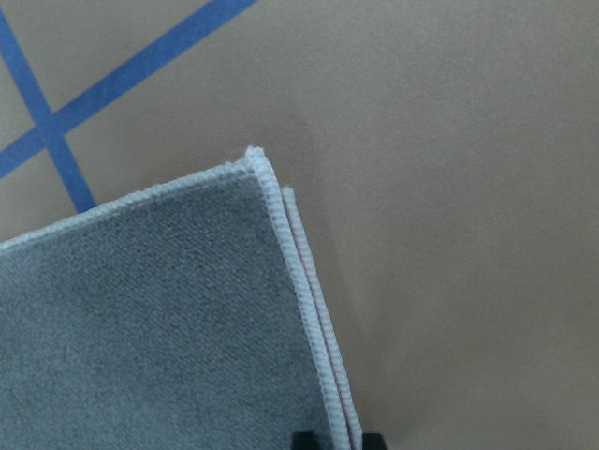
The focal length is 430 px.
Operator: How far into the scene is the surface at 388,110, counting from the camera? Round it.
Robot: 6 inches
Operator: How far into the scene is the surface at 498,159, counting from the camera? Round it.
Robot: 6 inches
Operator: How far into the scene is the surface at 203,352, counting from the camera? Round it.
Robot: 6 inches
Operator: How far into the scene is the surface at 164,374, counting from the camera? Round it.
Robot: 7 inches
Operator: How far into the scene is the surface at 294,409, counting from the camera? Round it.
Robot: 6 inches
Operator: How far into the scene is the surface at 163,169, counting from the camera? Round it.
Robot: 7 inches
